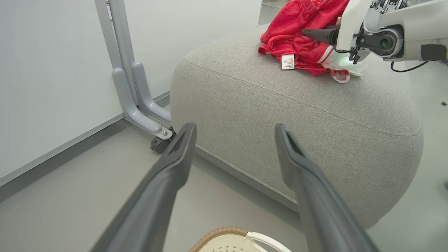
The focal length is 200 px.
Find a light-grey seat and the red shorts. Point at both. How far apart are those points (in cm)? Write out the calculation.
Light-grey seat: pixel (294, 112), depth ≈ 38.2 cm
Red shorts: pixel (294, 29), depth ≈ 41.2 cm
Offset across the image ≈ 18.2 cm
Depth offset = 41.2 − 38.2 = 3.0 cm
Total distance = √(offset across the image² + depth offset²) = √(18.2² + 3.0²) = 18.4 cm
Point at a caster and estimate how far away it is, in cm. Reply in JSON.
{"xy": [159, 145], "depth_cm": 68.6}
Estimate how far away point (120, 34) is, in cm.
60.2
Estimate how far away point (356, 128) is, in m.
0.344
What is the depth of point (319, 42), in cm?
39.9
